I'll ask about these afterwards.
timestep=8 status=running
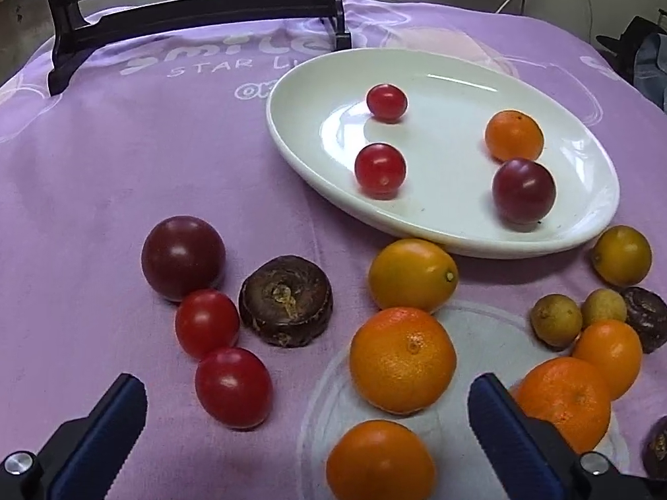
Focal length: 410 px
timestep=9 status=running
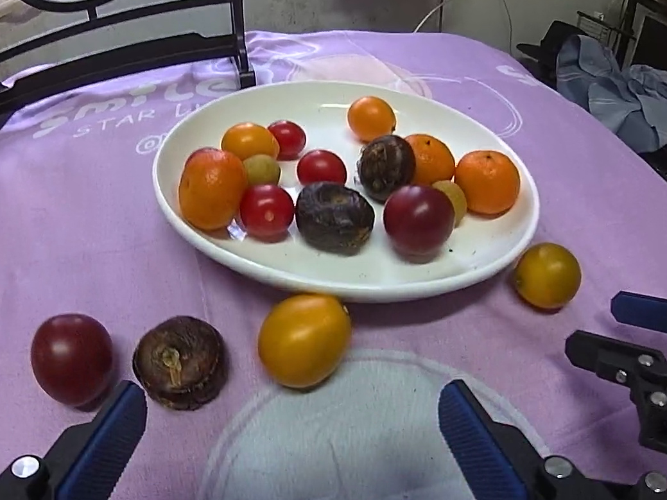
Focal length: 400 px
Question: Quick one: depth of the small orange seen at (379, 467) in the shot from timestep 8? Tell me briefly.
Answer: Maybe 0.120 metres.

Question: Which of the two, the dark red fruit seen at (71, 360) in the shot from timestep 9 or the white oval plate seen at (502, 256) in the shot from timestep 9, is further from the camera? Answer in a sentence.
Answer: The white oval plate, it's more distant.

